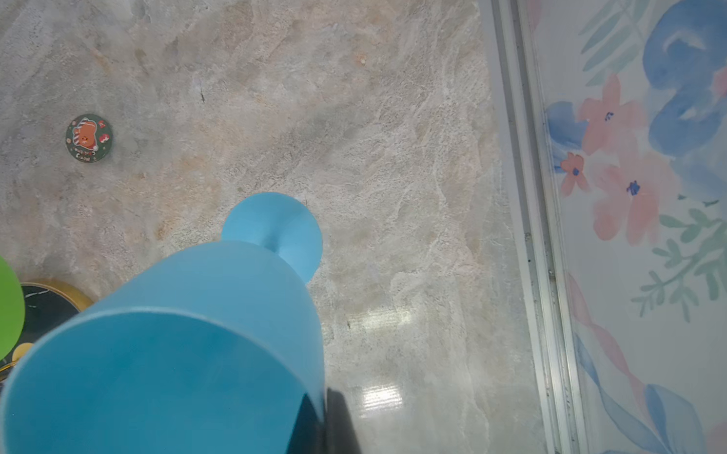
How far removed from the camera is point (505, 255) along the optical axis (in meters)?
0.380

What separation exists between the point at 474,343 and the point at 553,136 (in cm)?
24.1

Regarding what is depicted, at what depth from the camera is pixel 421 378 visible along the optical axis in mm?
374

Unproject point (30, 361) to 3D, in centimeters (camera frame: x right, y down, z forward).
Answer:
(-8.4, 3.2, 7.4)

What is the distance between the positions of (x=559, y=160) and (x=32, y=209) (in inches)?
23.54

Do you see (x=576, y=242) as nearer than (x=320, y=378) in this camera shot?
No

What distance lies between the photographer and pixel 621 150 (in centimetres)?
32.2

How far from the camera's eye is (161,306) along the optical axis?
71 millimetres

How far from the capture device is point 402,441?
37.4 centimetres

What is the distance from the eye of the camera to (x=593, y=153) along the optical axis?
13.93 inches

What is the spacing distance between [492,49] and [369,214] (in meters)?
0.219

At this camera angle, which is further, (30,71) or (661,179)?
(30,71)

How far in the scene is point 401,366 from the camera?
37.2cm

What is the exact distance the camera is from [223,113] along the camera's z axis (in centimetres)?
34.4

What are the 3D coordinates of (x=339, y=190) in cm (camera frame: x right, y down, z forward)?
(-2.9, -3.7, 35.9)

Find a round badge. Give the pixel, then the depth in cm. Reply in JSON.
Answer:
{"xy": [88, 139], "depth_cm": 32.1}

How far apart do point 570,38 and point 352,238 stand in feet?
0.951

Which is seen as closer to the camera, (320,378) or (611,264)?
(320,378)
